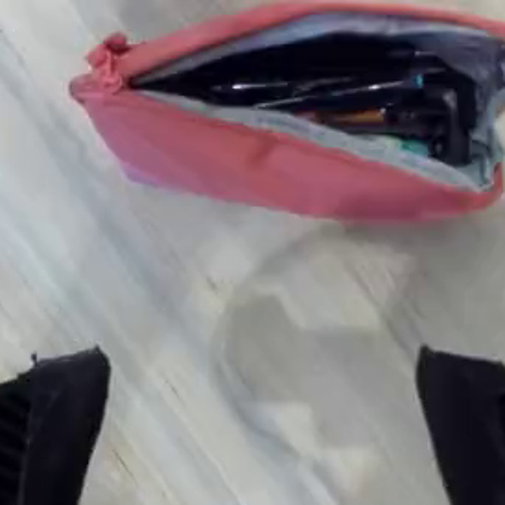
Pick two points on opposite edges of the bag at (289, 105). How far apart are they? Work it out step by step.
True size ≈ 21.5 cm
Edges: (70, 87), (495, 122)
Size in pixels = sqrt((495 - 70)^2 + (122 - 87)^2) = 426 px
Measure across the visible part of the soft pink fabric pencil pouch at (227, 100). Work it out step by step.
True size ≈ 21.5 cm
Edges: (70, 87), (495, 123)
Size in pixels = sqrt((495 - 70)^2 + (123 - 87)^2) = 427 px
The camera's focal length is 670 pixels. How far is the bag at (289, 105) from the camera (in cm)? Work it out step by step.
Distance from the camera = focal length * true size / size in pixels = 670 * 21.5 / 426 = 33.8 cm
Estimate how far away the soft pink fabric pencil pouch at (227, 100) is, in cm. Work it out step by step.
Distance from the camera = focal length * true size / size in pixels = 670 * 21.5 / 427 = 33.7 cm
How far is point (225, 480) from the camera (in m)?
0.450
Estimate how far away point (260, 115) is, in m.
0.321
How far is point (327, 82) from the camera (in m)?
0.356
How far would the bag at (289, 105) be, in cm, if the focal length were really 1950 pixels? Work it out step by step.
Distance from the camera = focal length * true size / size in pixels = 1950 * 21.5 / 426 = 98.4 cm
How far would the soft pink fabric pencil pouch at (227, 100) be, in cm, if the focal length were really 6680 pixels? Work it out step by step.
Distance from the camera = focal length * true size / size in pixels = 6680 * 21.5 / 427 = 336.3 cm
